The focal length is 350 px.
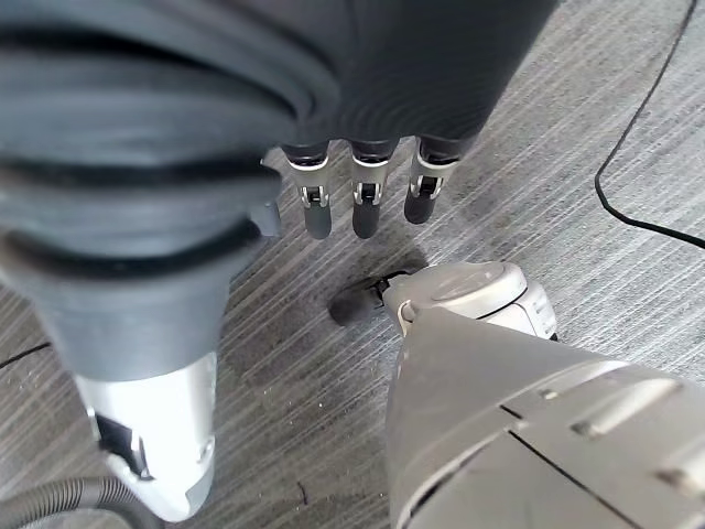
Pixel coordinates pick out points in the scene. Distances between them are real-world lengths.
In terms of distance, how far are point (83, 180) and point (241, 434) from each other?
72.2 cm

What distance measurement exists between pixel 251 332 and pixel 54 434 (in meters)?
0.505

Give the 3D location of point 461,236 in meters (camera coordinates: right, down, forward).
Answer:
(0.204, -0.075, 0.565)

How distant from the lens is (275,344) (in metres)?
0.637

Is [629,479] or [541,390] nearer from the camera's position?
[629,479]

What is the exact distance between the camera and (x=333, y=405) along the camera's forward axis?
2.108 ft

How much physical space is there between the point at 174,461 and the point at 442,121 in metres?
0.113

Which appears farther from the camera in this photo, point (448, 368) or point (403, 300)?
point (403, 300)

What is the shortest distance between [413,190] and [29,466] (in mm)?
1013

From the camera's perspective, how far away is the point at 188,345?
7.3 cm

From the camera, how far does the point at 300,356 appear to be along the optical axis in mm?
635

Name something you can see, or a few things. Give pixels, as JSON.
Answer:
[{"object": "striped floor", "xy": [617, 277]}]

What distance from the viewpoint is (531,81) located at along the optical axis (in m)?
0.519

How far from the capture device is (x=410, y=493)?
122 millimetres

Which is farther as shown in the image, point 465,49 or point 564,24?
point 564,24

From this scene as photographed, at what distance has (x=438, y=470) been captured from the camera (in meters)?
0.120

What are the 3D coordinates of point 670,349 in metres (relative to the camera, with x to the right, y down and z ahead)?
(0.533, 0.107, 0.550)

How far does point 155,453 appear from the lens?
0.085 metres
